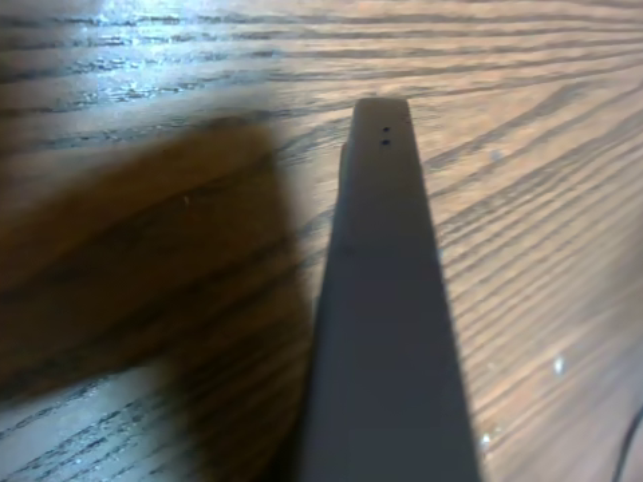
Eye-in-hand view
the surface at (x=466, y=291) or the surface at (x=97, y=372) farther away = surface at (x=466, y=291)
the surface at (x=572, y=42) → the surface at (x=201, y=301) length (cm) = 14.4
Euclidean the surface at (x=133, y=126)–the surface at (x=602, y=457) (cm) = 38.5
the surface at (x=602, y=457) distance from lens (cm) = 31.1
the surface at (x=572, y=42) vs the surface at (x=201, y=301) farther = surface at (x=572, y=42)
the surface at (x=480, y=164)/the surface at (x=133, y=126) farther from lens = surface at (x=480, y=164)
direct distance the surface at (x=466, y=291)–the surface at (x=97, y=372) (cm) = 11.2
